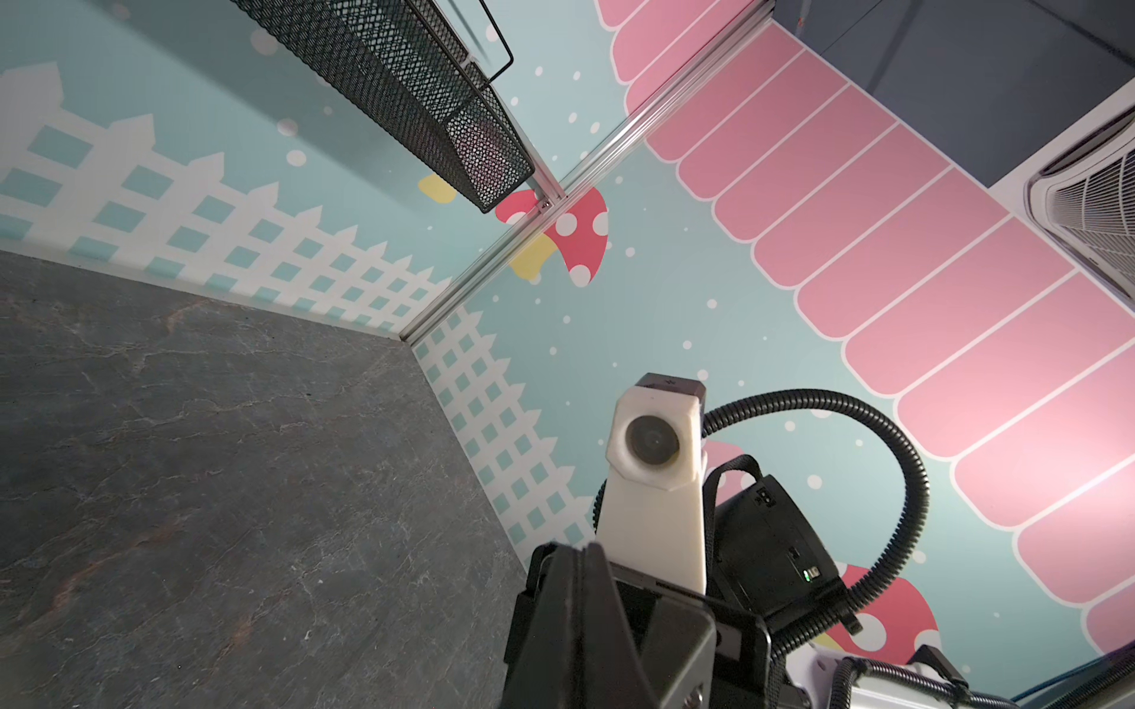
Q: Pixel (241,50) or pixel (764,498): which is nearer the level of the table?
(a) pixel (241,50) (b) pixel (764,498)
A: a
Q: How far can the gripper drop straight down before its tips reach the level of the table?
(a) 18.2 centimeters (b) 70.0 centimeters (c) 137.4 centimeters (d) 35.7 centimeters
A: d
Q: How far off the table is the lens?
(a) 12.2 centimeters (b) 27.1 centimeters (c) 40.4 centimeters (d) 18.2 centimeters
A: c
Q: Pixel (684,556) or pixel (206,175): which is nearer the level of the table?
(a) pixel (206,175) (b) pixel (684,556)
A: a
